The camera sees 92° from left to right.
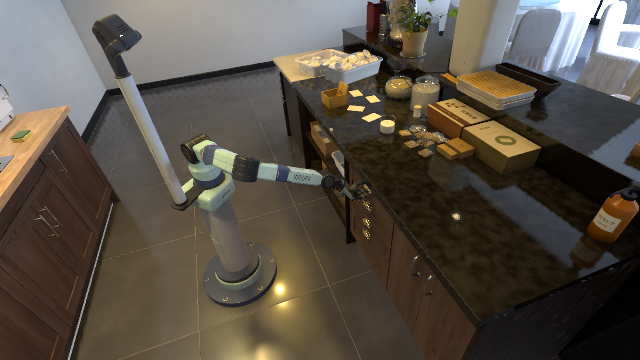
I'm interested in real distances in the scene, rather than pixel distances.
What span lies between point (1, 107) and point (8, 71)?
1078 mm

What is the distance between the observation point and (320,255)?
2.153 meters

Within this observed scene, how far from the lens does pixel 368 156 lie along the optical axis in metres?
1.548

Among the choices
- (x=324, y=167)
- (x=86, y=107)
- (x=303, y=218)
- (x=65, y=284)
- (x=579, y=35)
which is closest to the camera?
(x=65, y=284)

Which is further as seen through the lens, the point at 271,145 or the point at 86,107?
the point at 86,107

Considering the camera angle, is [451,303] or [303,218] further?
[303,218]

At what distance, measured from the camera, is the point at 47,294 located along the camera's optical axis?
5.223 ft

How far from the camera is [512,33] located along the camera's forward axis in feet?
13.717

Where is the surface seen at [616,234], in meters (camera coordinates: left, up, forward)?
(-0.977, -0.180, 1.022)

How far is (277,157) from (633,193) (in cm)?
261.8

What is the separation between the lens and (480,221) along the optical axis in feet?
3.812

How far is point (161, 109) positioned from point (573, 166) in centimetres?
453.6

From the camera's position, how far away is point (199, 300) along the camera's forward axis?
76.57 inches

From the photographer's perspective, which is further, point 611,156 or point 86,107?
point 86,107

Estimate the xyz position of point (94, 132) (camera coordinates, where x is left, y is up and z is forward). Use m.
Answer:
(2.828, 0.596, 3.888)

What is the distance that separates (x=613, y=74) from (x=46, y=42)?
6.316 meters

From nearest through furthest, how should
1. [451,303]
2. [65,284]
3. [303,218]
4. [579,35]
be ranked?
[451,303] → [65,284] → [303,218] → [579,35]

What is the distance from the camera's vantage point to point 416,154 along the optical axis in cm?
153.2

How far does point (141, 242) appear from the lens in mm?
2367

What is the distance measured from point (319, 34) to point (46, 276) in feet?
16.468

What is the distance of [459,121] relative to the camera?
1.569m

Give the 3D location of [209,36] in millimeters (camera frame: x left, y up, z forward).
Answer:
(1723, 2237, 4834)

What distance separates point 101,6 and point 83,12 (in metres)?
0.245
